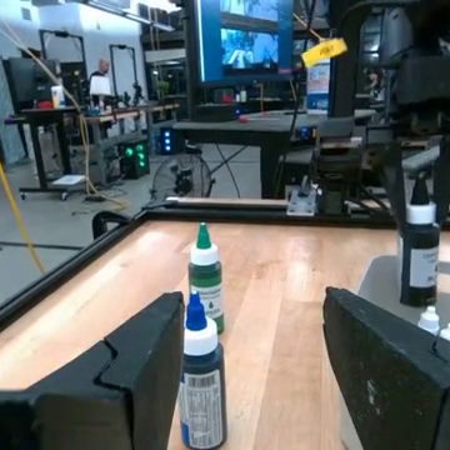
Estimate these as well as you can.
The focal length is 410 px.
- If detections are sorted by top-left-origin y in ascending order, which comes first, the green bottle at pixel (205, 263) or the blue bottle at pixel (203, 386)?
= the green bottle
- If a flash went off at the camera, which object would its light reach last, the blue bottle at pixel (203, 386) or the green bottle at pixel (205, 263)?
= the green bottle
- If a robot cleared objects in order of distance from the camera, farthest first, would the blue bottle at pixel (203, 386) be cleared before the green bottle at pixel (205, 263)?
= no
